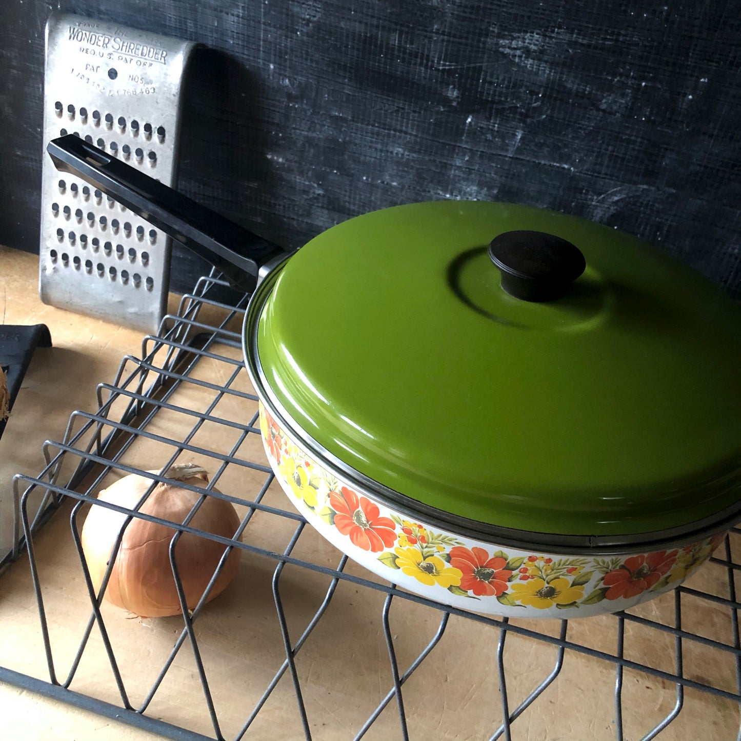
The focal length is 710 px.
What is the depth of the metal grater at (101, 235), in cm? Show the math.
Edge pixels: (121, 25), (91, 316)
Real span ≈ 35.4 cm
Span in pixels = √((121 - 91)² + (316 - 25)²) = 293 px
Distance from the camera = focal length × real span / span in pixels = 710 × 35.4 / 293 = 85.8 cm
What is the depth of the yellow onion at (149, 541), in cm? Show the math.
Edge pixels: (82, 549), (239, 549)
Real span ≈ 14.1 cm
Span in pixels = 239 - 82 = 157 px
Distance from the camera = focal length × real span / span in pixels = 710 × 14.1 / 157 = 63.8 cm
